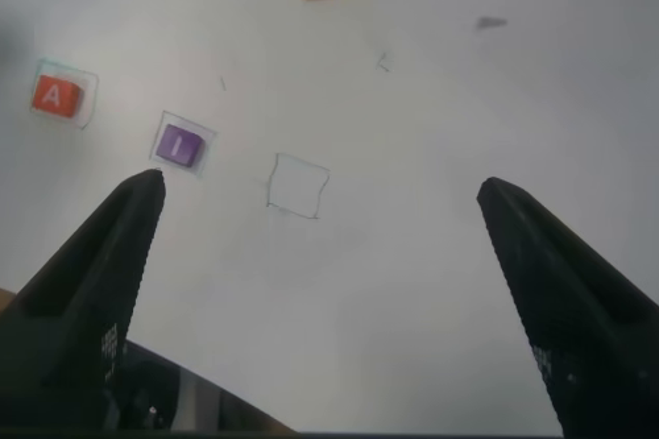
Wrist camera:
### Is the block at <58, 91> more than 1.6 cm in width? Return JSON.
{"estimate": true}

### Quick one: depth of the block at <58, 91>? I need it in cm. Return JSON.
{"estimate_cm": 37.2}

